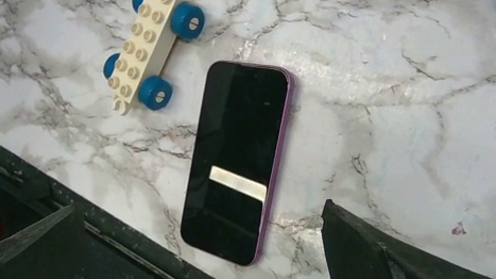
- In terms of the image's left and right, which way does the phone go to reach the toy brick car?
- left
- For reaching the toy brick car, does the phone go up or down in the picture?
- up
